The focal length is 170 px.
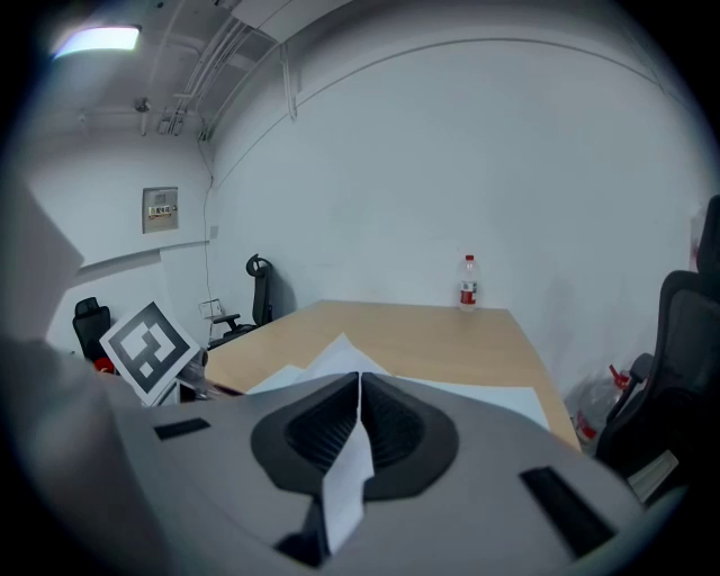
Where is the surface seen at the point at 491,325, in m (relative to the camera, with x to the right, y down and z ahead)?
(0.449, 0.133, 0.501)

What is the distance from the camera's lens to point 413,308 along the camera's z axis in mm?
741

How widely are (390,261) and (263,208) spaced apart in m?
1.052

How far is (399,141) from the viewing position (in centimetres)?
61.0

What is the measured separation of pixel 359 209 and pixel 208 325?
7.747ft

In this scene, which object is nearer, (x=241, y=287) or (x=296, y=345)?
(x=296, y=345)

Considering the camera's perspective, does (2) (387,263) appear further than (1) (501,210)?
Yes

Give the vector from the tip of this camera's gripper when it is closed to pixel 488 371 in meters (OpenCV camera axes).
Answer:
(0.301, 0.143, 0.210)

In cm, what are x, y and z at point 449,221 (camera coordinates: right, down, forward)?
(35.8, -27.6, 62.6)

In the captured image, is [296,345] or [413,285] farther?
[413,285]

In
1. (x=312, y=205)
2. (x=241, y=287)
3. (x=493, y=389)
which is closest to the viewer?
(x=493, y=389)

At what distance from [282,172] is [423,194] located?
92.8 cm

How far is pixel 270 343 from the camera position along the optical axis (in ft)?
1.804

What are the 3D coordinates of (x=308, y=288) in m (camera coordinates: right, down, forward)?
(-0.352, 0.005, 1.079)

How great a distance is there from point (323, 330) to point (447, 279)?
0.560 m

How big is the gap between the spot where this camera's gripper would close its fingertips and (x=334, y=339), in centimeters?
47.7

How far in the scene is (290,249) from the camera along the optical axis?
106.7 centimetres

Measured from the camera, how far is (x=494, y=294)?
606 mm

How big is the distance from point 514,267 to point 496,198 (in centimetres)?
28.2

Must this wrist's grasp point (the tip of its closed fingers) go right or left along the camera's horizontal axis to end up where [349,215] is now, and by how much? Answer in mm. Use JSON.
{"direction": "left", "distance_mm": 60}

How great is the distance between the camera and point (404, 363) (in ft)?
1.312

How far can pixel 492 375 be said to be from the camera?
30.3 centimetres

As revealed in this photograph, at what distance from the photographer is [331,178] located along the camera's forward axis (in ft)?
2.653

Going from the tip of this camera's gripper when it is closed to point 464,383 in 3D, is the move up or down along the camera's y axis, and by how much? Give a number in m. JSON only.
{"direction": "down", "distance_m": 0.154}

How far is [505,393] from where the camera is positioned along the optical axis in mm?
194

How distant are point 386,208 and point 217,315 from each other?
7.614 ft

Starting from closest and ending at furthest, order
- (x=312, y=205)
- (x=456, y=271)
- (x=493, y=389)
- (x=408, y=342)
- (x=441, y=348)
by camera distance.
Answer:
(x=493, y=389) → (x=441, y=348) → (x=408, y=342) → (x=456, y=271) → (x=312, y=205)
